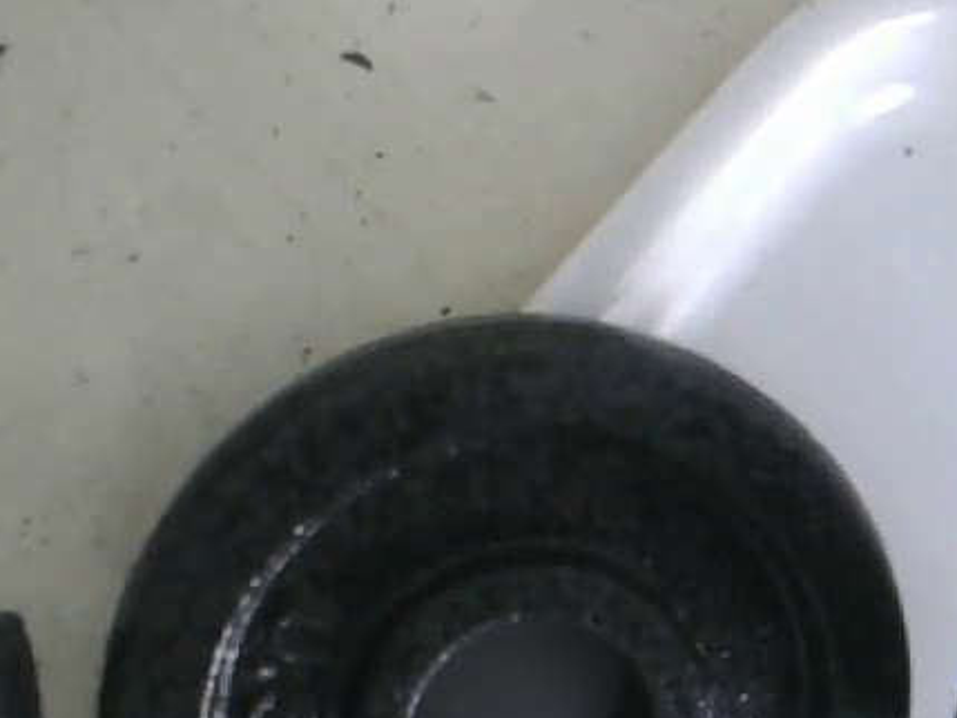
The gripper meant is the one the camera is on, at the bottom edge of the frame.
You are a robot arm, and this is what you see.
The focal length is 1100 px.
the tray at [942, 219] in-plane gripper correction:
Right 5.5 centimetres, up 4.4 centimetres
